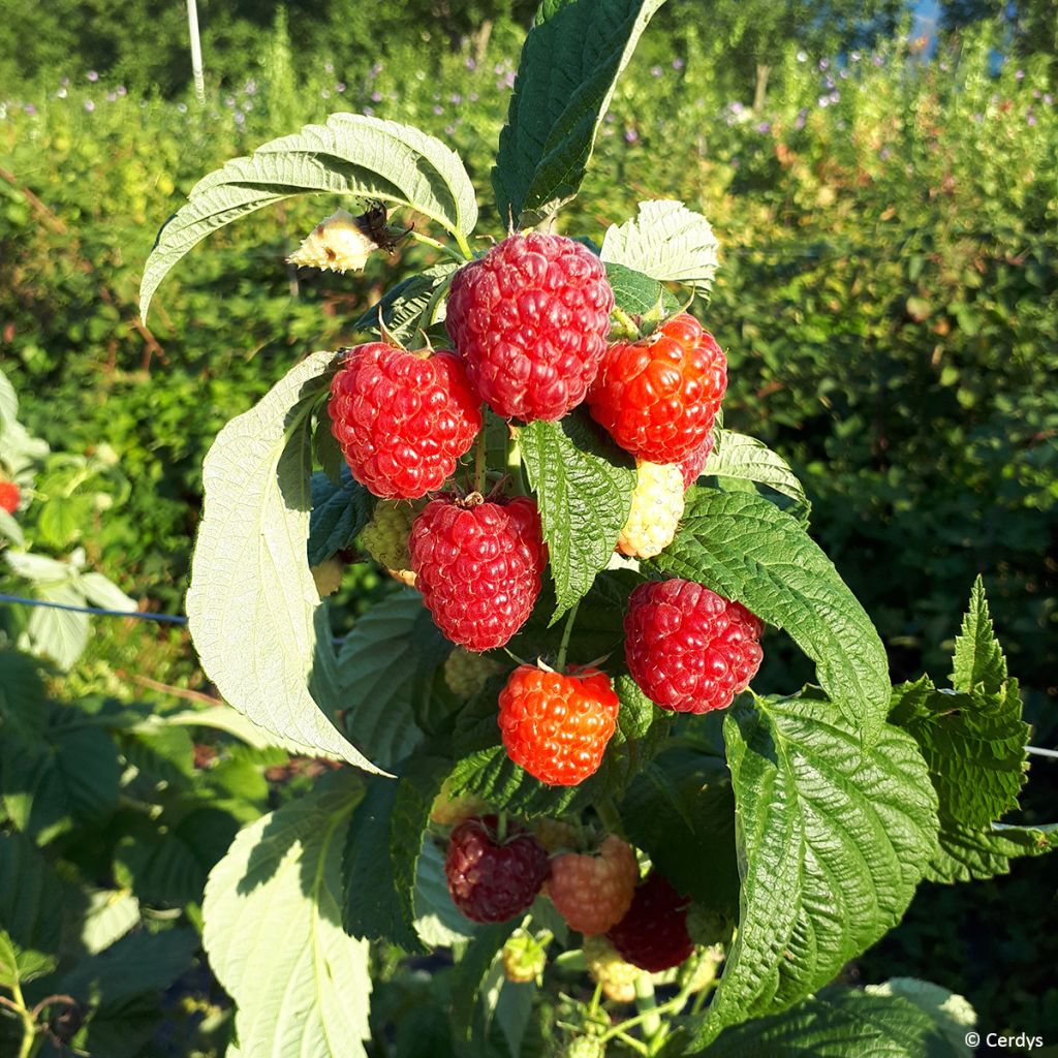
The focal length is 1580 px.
Query: Need to know the nearer one: the surface at column 520, row 799 or the ripe red raspberry at column 532, row 324.
Result: The ripe red raspberry at column 532, row 324.
Query: Roughly how far is the ripe red raspberry at column 532, row 324 from the small green leaflet at column 262, row 565 in the actual scene (millimeters)?
Result: 56 mm.
Query: Please tell me the depth of the surface at column 666, row 474 as seen from the camera. Answer in millimeters.
Result: 229 mm.
Query: Give an estimate of the distance between the surface at column 520, row 799 and the cluster of raspberries at column 498, row 537. Answer in millimeters.
Result: 62 mm.
Query: Can you tell how far the cluster of raspberries at column 498, row 537 is from the camera (millimeters)?
Result: 222 mm.
Query: Please report the distance between the lens and the small green leaflet at column 262, row 565. Answer in millimeters.
Result: 229 mm.
Query: What depth would a depth sensor at the camera report for the surface at column 861, row 666 (millimeters)?
Result: 226 mm.
Query: depth of the surface at column 675, row 412
Answer in millimeters.
Result: 211 mm.
